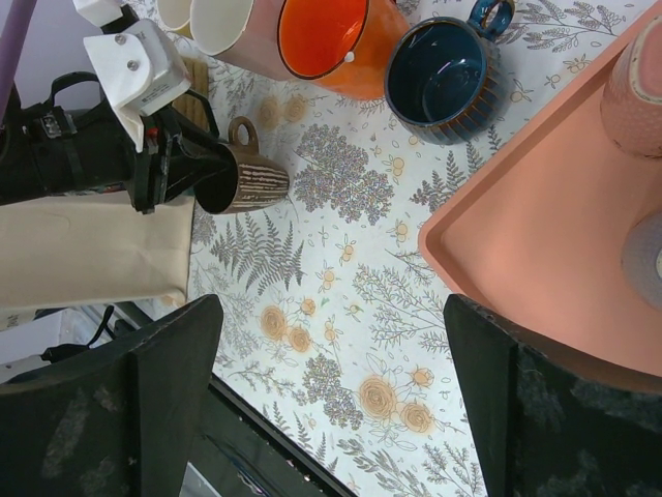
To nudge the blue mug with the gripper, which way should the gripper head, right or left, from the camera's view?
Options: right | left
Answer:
right
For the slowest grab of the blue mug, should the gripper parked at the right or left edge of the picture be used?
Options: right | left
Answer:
left
